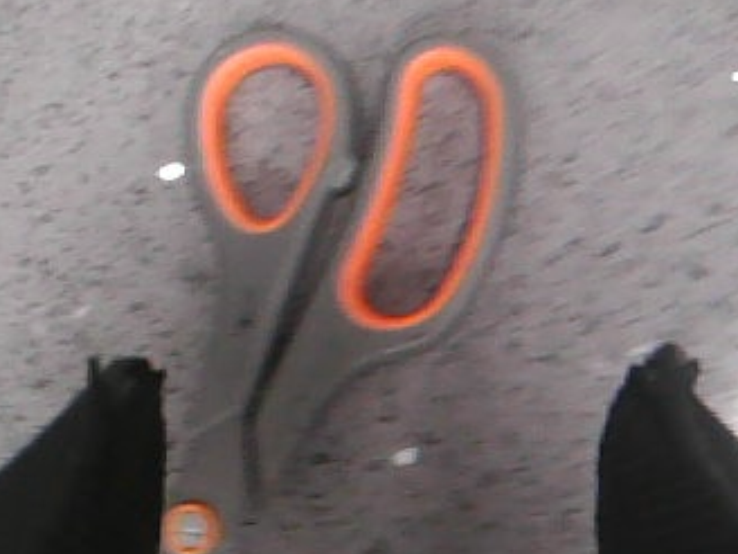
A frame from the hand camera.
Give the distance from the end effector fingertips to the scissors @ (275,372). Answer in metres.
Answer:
0.129
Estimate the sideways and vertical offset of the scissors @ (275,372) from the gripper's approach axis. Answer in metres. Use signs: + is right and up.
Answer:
[-0.023, -0.063]
